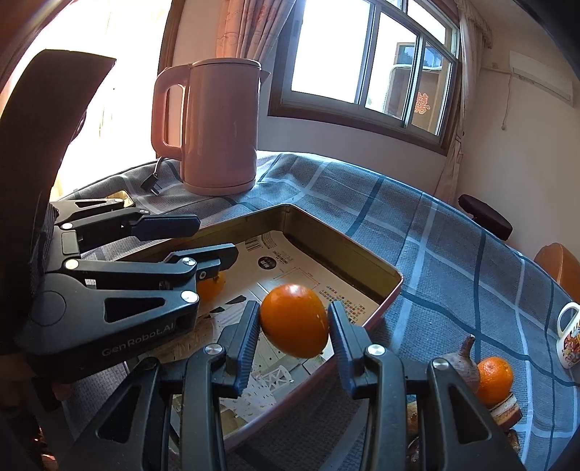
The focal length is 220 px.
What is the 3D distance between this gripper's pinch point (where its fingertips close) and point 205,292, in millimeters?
82

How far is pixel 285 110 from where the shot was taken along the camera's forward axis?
96.0 cm

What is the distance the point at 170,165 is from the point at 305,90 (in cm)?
100.9

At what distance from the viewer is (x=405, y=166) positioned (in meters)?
1.551

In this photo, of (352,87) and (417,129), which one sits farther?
(417,129)

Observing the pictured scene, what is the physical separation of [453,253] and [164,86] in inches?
20.19

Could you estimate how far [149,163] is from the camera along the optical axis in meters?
0.368

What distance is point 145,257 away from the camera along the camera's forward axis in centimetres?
15.3

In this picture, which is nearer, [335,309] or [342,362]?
[342,362]

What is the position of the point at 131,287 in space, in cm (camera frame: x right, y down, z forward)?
(-7.0, 1.6, 7.8)

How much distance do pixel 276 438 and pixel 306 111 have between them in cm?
123.6

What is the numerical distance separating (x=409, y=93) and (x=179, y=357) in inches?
77.31

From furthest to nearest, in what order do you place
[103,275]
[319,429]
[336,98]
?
[336,98] → [319,429] → [103,275]

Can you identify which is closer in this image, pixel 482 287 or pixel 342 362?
pixel 342 362

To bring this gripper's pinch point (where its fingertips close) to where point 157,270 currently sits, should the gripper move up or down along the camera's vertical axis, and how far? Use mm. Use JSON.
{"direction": "up", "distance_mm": 27}

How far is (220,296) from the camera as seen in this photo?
18.1cm

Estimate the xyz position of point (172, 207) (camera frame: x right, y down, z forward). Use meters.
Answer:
(-0.175, -0.061, 0.288)

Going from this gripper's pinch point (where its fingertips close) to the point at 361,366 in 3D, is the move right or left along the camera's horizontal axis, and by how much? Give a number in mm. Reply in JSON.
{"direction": "right", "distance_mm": 25}

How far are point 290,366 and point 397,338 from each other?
0.318 ft

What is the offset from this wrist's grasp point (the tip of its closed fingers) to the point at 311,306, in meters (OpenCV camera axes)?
(0.008, -0.010, -0.028)

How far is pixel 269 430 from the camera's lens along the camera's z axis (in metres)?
0.102

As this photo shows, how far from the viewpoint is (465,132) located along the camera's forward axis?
1.501m

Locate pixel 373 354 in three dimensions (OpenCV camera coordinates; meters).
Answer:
(0.030, 0.039, 0.073)

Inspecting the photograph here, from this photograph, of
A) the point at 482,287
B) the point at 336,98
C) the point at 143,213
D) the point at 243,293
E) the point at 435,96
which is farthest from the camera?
the point at 435,96

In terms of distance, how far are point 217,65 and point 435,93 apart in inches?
86.23

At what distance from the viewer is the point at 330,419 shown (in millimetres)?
112

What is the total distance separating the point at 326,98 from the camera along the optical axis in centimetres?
104.2
